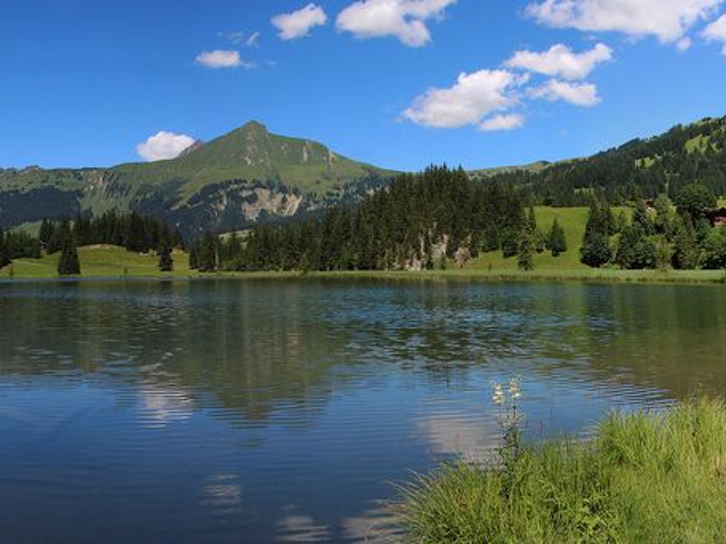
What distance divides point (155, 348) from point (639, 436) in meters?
28.9

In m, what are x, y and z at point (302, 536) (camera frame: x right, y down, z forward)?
(-0.90, 3.91, 12.02)

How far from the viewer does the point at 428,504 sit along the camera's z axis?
10.8m

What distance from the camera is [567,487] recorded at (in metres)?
11.1

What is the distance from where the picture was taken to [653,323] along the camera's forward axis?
53033mm

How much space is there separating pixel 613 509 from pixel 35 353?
32.2 metres

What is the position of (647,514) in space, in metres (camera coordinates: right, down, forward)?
(3.50, 2.99, 9.96)

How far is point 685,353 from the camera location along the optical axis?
36077 mm

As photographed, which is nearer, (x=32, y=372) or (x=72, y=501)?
(x=72, y=501)

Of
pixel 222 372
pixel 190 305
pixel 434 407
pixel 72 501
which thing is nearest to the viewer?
pixel 72 501

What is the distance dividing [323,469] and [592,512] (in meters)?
6.60

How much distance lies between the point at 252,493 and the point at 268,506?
32.2 inches

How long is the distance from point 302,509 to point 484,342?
29.5 metres

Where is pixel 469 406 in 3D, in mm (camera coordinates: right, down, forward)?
(3064, 3843, 23249)

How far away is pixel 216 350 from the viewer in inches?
1517

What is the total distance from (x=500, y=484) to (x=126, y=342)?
3393 cm

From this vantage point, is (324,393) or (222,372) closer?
(324,393)

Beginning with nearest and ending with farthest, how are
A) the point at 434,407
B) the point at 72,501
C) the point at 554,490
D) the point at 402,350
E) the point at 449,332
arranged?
the point at 554,490
the point at 72,501
the point at 434,407
the point at 402,350
the point at 449,332

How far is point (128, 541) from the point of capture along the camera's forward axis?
1184cm

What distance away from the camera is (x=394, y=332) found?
156 feet

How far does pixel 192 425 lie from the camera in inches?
808

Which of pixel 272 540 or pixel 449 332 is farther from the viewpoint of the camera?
pixel 449 332

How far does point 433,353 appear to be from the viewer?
121ft
